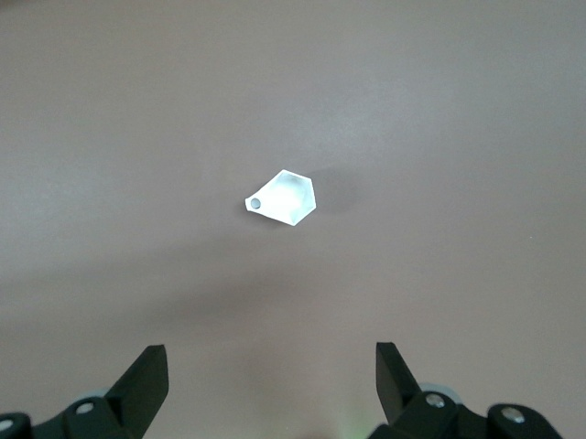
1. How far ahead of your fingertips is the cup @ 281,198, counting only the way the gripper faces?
Approx. 433 millimetres.
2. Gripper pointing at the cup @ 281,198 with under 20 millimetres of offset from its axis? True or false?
False.
